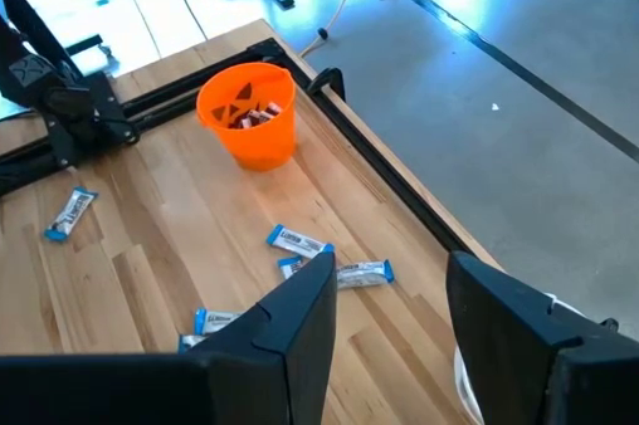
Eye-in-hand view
Input: Quick check: width of the orange plastic cup at (x=254, y=84)?
Output: 13.9 centimeters.
Input: Can you tell how far the orange plastic cup at (x=254, y=84) is from the camera?
Output: 67.4 centimeters.
